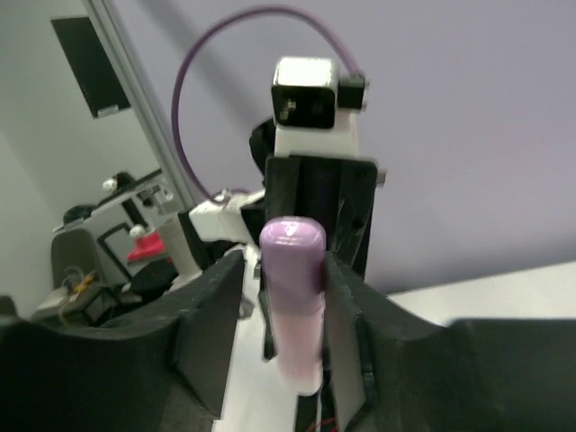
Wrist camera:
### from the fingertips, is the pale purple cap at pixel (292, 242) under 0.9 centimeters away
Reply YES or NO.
NO

